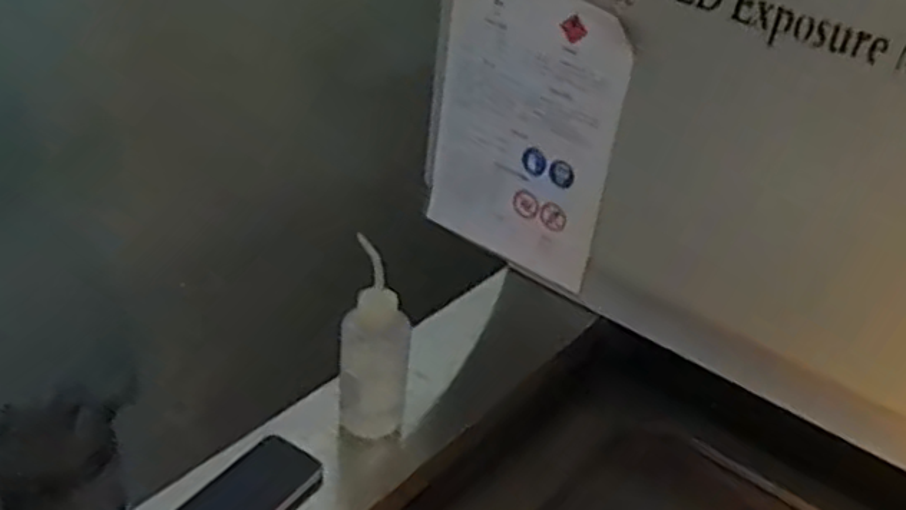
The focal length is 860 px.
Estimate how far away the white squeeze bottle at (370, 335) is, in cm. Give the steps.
Opposite edges: (367, 238), (356, 437)
Physical size ≈ 20.1 cm
Apparent size = √((367 − 356)² + (437 − 238)²) = 199 px
Distance from the camera = focal length × physical size ÷ apparent size = 860 × 20.1 ÷ 199 = 86.9 cm
